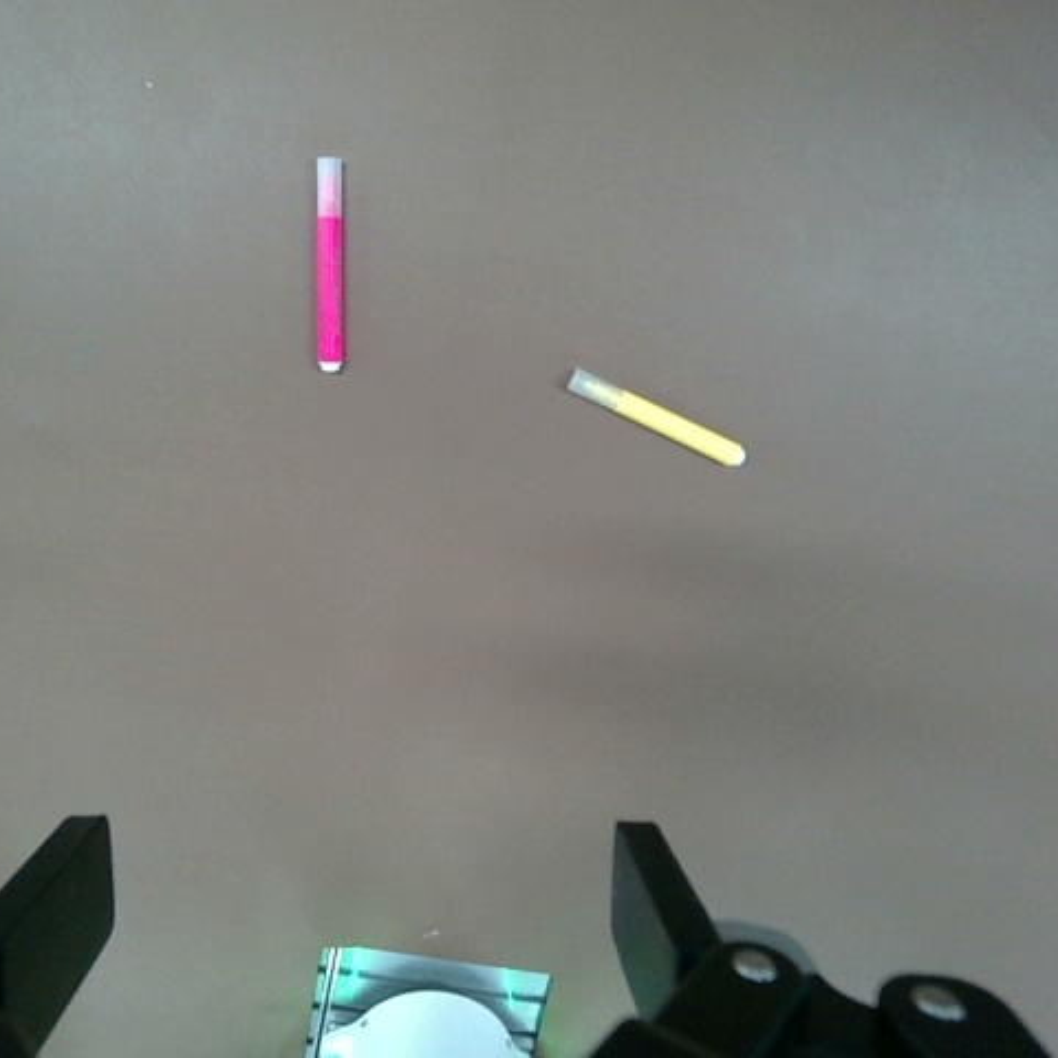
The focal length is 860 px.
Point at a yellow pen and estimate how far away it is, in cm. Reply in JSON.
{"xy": [660, 417], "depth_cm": 57.8}
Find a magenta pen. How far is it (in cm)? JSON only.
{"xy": [329, 265], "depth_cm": 54.9}
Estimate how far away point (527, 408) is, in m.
0.584
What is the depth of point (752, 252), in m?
0.556
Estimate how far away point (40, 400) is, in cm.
58.2
